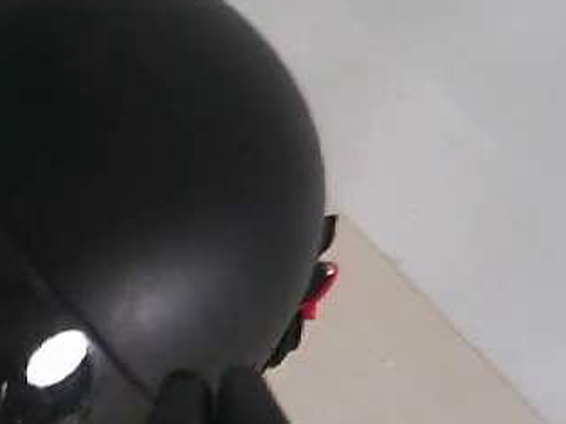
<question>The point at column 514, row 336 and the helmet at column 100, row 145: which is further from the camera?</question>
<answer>Of the pair the point at column 514, row 336 and the helmet at column 100, row 145, the one farther out is the point at column 514, row 336.</answer>
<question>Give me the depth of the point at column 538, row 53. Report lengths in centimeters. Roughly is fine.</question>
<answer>The range from the camera to the point at column 538, row 53 is 66 cm.</answer>
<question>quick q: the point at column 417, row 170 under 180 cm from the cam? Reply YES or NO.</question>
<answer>YES</answer>
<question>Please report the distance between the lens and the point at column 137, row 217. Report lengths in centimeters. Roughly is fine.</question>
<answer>The z-distance from the camera to the point at column 137, row 217 is 28 cm.</answer>
